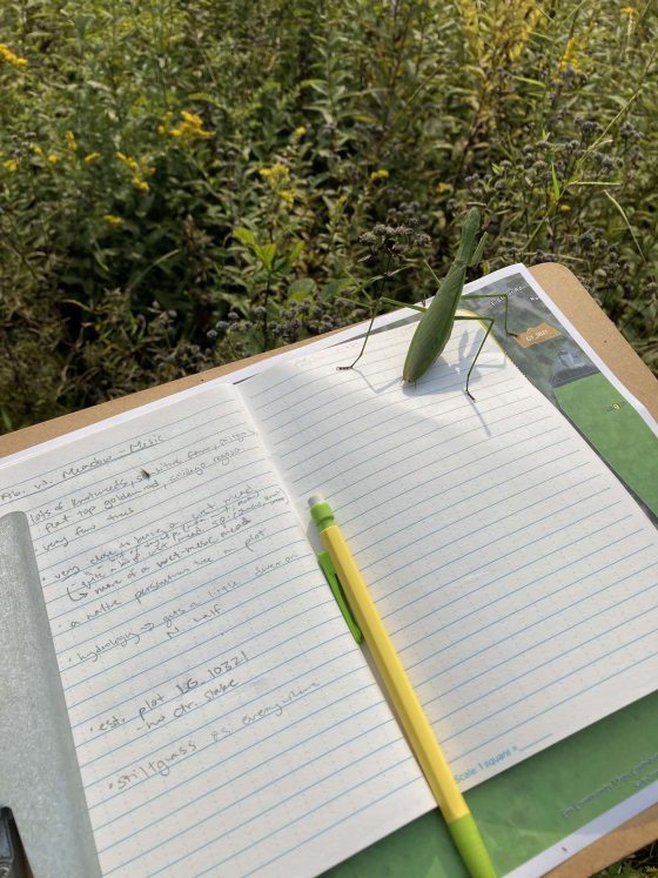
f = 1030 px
Need the bigger of the pencil clip and the yellow pencil barrel.
yellow pencil barrel
I'm trying to figure out if the praying mantis at 443,308 or the yellow pencil barrel is closer to the camera. Which?
yellow pencil barrel
How wide is the yellow pencil barrel, so I know how far to open the claw, in inches? Just the number.
0.3
